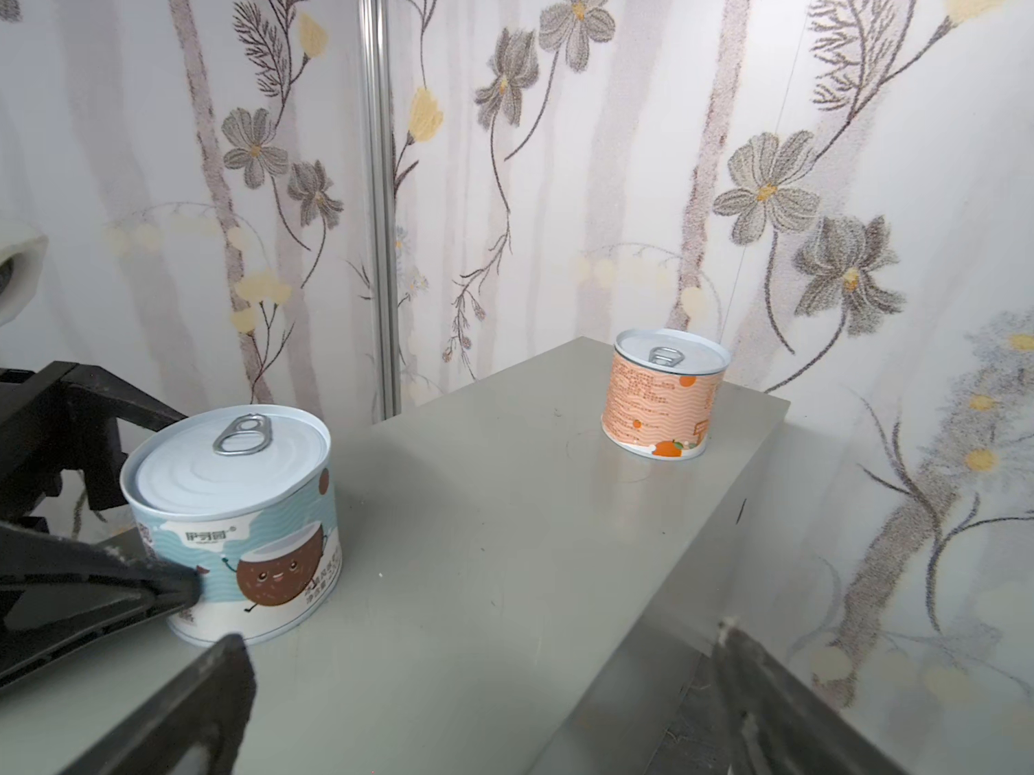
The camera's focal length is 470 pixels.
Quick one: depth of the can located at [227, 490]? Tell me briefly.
Along the camera's viewing axis, the can located at [227, 490] is 177 millimeters out.

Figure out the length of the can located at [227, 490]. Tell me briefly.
The length of the can located at [227, 490] is about 98 millimeters.

